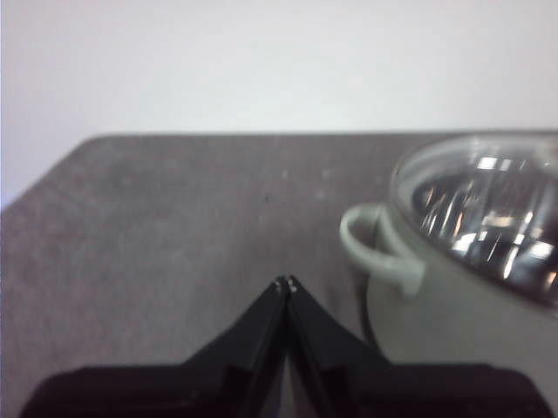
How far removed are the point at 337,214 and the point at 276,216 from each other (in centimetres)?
7.9

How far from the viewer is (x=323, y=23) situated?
0.702 metres

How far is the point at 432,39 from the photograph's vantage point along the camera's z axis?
719 mm

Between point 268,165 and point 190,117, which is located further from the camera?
point 190,117

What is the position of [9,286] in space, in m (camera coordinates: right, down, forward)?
(-0.272, 0.077, 0.392)

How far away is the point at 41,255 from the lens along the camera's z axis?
436mm

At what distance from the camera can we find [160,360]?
0.316 meters

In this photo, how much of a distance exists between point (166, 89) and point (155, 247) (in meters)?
0.404

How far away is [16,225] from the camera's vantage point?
492 millimetres

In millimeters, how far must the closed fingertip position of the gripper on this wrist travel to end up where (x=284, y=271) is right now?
282

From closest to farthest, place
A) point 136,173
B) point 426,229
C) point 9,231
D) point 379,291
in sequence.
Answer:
1. point 426,229
2. point 379,291
3. point 9,231
4. point 136,173

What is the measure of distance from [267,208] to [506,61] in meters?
0.561

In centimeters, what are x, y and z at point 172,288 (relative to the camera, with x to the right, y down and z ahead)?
(-11.1, 7.8, 38.9)

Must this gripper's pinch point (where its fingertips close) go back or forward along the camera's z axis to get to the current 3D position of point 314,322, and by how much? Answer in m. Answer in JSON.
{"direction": "back", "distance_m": 0.036}

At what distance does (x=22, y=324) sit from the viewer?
34.9cm

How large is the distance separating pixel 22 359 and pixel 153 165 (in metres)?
0.386

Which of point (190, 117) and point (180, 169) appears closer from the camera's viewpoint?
point (180, 169)

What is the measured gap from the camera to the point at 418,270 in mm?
228

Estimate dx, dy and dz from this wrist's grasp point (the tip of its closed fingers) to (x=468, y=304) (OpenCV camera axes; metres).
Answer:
(0.094, 0.022, 0.072)

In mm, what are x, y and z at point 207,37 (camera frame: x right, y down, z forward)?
(-139, -305, 704)

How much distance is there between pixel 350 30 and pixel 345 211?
14.76 inches

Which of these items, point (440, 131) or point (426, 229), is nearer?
point (426, 229)

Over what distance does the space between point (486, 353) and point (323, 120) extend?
2.096 feet

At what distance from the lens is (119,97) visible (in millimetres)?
745

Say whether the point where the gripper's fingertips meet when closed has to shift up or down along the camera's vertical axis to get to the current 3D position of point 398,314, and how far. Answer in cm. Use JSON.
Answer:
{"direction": "down", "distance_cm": 4.2}

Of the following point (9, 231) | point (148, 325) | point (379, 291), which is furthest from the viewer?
point (9, 231)

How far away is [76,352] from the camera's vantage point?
12.71 inches
